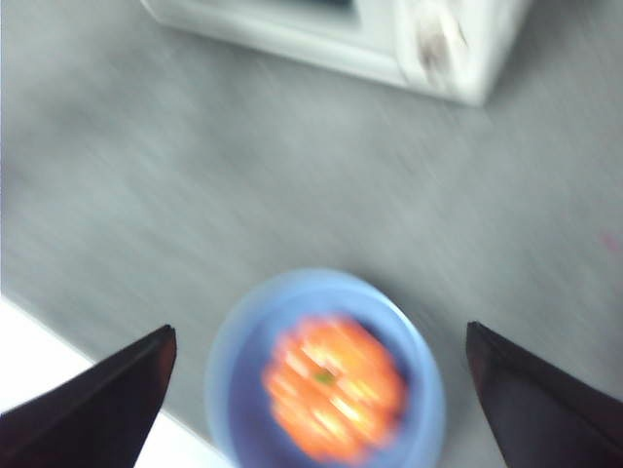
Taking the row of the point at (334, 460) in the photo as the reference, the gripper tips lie above it.
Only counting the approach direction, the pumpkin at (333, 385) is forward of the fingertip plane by 11.2 centimetres.
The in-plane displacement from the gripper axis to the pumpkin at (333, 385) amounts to 0.8 centimetres to the right and 11.1 centimetres down.
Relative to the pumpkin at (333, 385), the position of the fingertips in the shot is higher.
